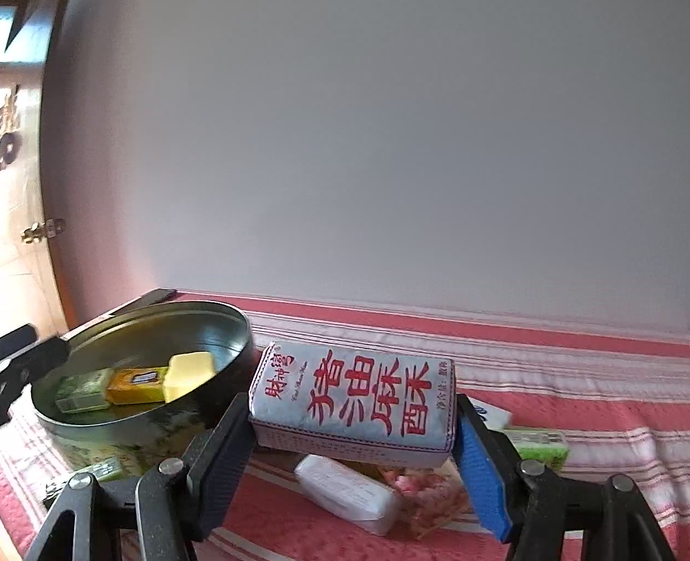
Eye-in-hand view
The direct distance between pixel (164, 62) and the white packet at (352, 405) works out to 80.3 cm.
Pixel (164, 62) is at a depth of 55.1 cm.
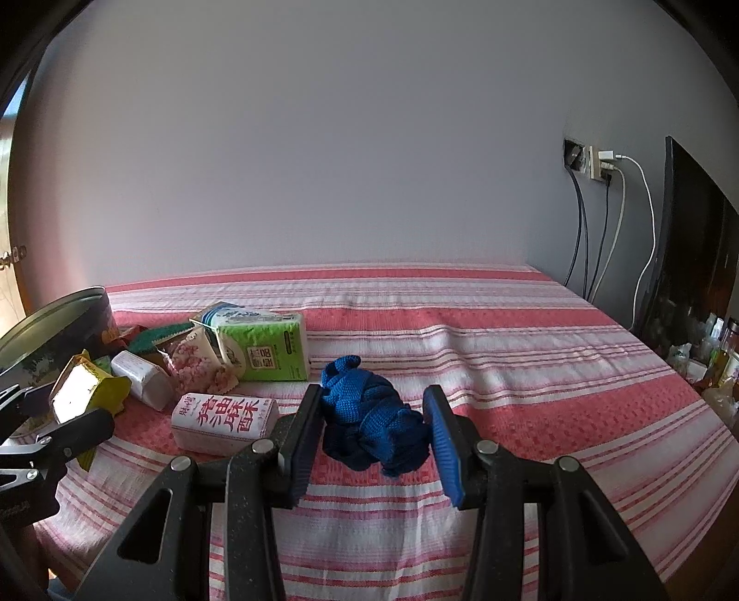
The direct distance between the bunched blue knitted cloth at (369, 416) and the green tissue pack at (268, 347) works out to 12.3 cm.
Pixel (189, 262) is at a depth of 50.9 cm.
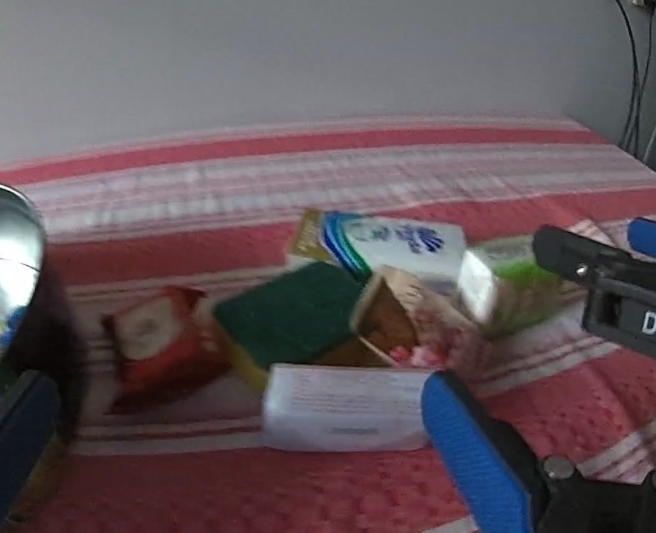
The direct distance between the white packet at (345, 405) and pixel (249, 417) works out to 5.2 cm.
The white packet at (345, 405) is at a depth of 15.0 cm.
